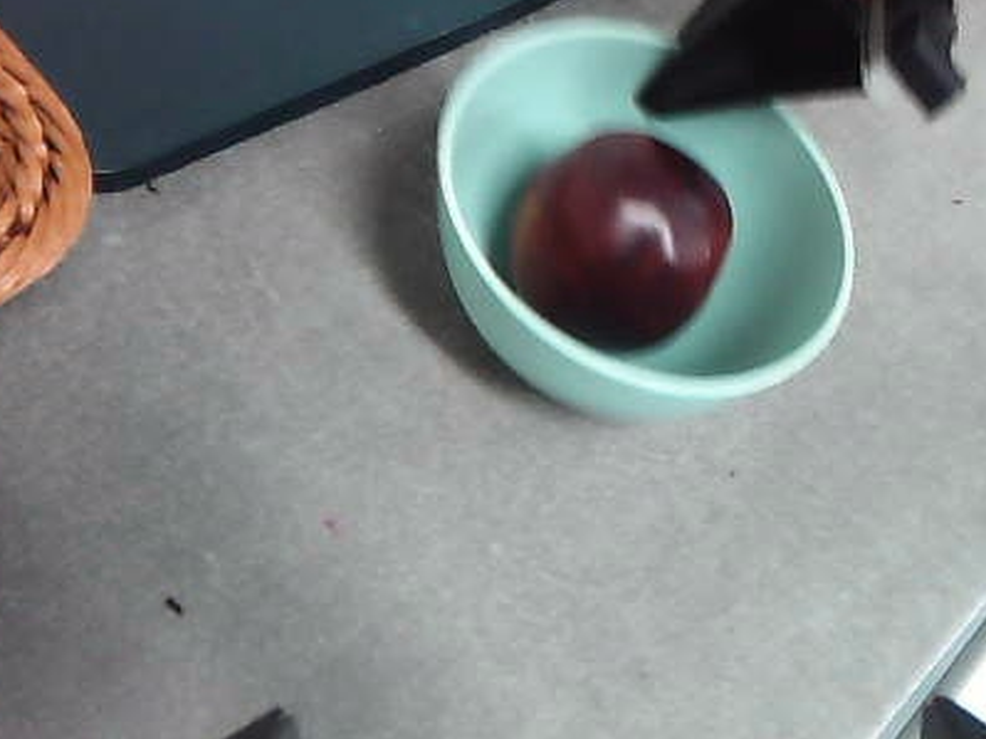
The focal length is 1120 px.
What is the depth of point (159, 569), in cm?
27.8
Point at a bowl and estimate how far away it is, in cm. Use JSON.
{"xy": [782, 344], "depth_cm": 32.2}
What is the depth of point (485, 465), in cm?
32.2
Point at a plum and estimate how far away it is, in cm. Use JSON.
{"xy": [626, 240], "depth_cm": 31.1}
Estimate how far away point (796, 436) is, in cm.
36.6
